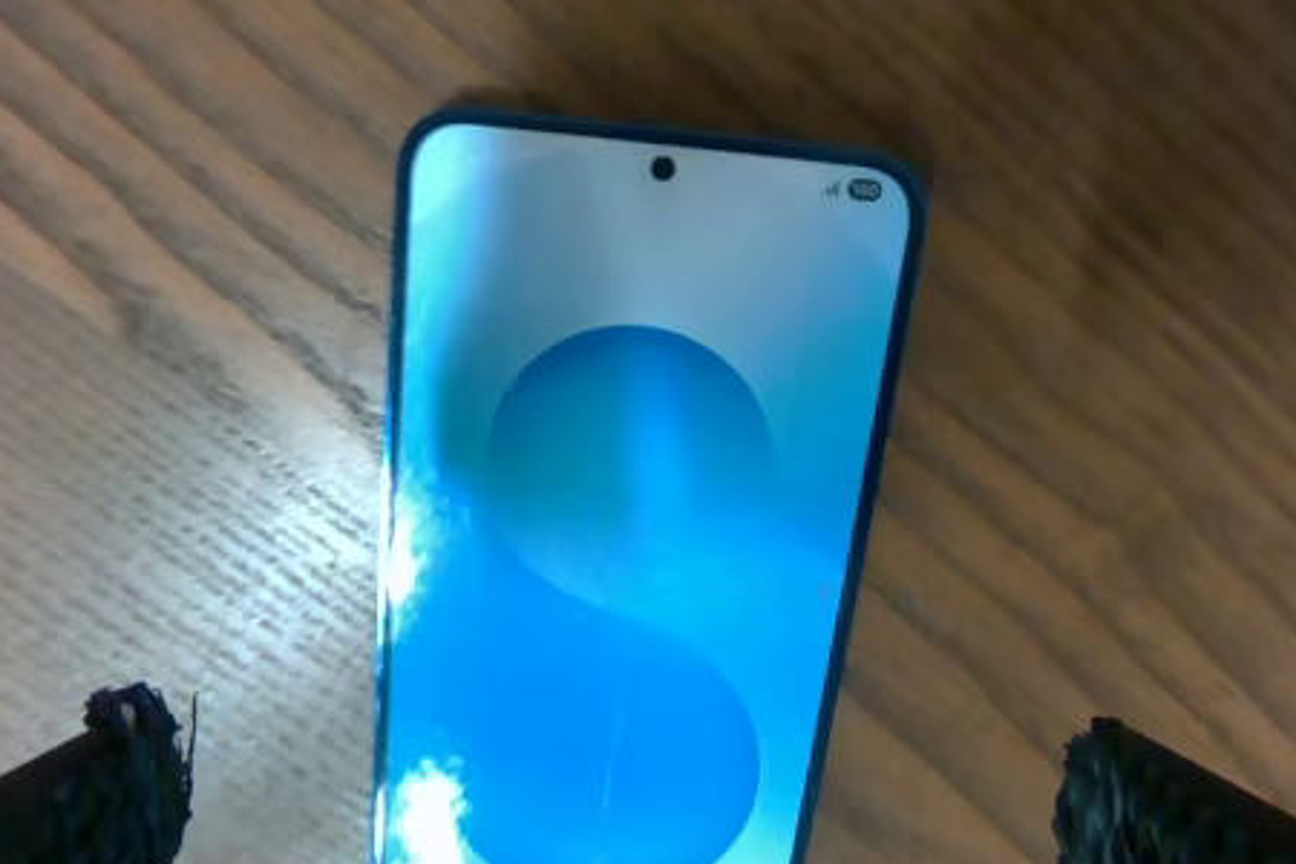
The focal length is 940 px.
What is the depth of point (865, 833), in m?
0.17
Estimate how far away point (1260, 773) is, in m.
0.16
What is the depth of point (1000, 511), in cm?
15.3
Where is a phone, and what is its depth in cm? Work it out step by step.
Pixel: (652, 275)
Edges: (384, 536), (859, 559)
Size in pixels = √((859 - 384)² + (559 - 536)²) = 476 px
Physical size ≈ 7.5 cm
Depth = focal length × physical size / size in pixels = 940 × 7.5 / 476 = 14.8 cm
